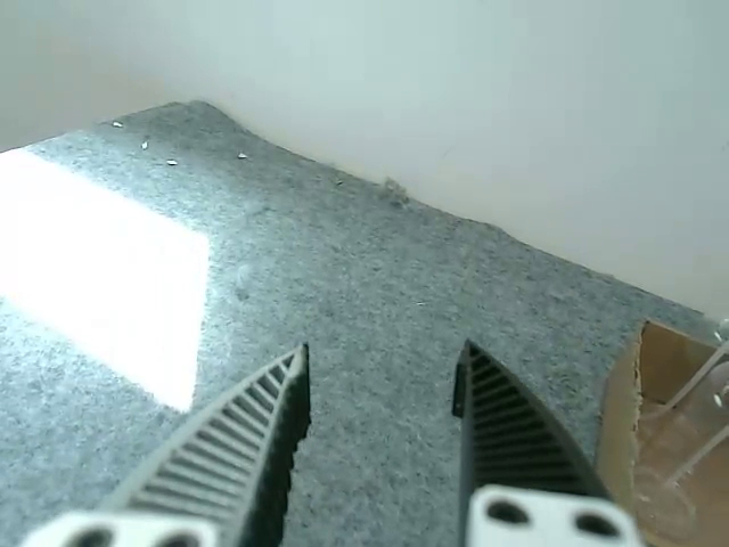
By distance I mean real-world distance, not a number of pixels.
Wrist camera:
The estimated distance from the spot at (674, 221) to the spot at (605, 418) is 206mm.
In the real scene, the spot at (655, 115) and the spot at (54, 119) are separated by 747mm, point to point.
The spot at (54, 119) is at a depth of 728mm.
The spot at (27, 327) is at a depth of 302mm.
